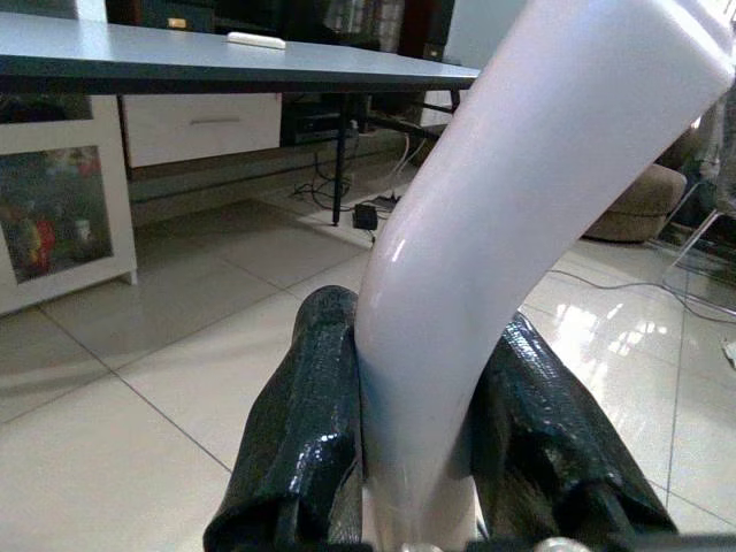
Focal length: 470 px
In this image, the depth of point (x=475, y=466) is roughly 7.1 cm.
In this image, the depth of point (x=689, y=415) is roughly 98.0 cm.
In this image, the depth of point (x=452, y=406) is roughly 6.7 cm.
In this image, the depth of point (x=73, y=130) is roughly 93.9 cm.
In this image, the depth of point (x=397, y=388) is roughly 6.6 cm.
In this image, the depth of point (x=431, y=326) is roughly 6.2 cm.
From the viewpoint of this photo, point (x=542, y=343) is 7.0 cm away.
